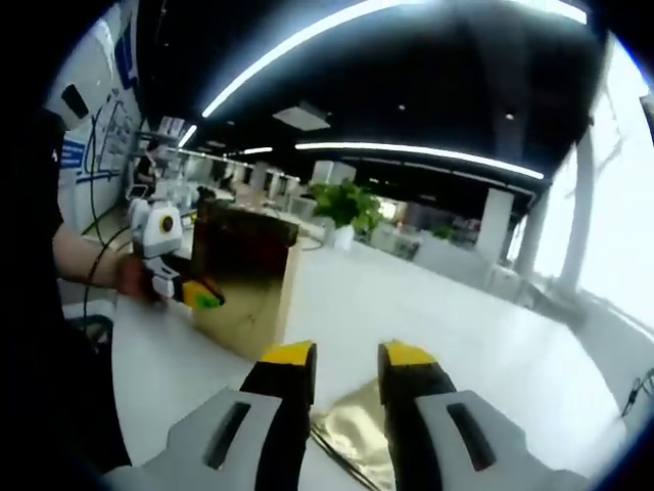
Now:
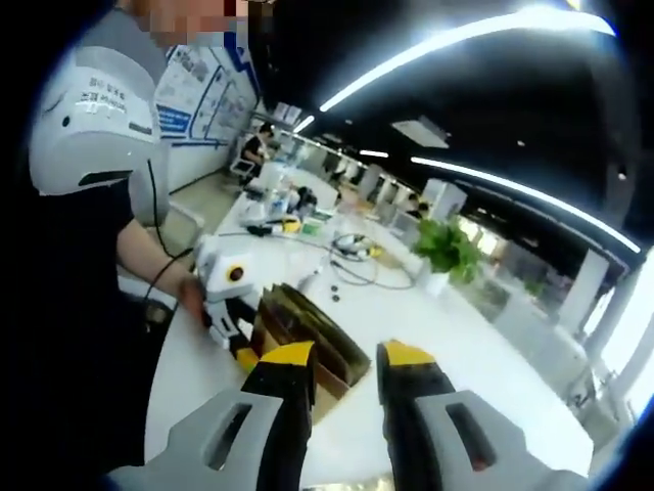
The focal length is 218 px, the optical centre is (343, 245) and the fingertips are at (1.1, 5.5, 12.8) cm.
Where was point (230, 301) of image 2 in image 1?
[165, 256]
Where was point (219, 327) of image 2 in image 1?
[161, 274]
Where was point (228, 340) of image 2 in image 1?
[171, 281]
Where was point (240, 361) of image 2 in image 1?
[186, 296]
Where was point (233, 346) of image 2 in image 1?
[177, 285]
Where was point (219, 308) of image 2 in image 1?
[157, 262]
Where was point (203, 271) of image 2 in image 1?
[138, 232]
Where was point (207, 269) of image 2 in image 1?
[141, 229]
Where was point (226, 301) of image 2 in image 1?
[161, 256]
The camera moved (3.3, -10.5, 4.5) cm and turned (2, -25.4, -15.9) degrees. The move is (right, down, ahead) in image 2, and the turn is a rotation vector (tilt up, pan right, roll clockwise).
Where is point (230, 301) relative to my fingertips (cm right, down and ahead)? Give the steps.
In image 1: (165, 256)
Lens distortion: too large to triangulate
Depth ≈ 26.6 cm
Right of the camera ≈ -15.8 cm
Down from the camera ≈ 7.8 cm
From the fingertips = (right, down, depth) − fingertips = (-15.8, 7.8, 26.6) − (1.1, 5.5, 12.8) = (-16.9, 2.3, 13.8) cm
If I closed now, would that point be between the fingertips? no
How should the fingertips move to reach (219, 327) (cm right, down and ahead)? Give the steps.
In image 1: (161, 274)
Lens distortion: too large to triangulate
Depth ≈ 22.0 cm
Right of the camera ≈ -15.2 cm
Down from the camera ≈ 10.1 cm
From the fingertips = (right, down, depth) − fingertips = (-15.2, 10.1, 22.0) − (1.1, 5.5, 12.8) = (-16.3, 4.6, 9.2) cm
If I closed now, would that point be between the fingertips? no
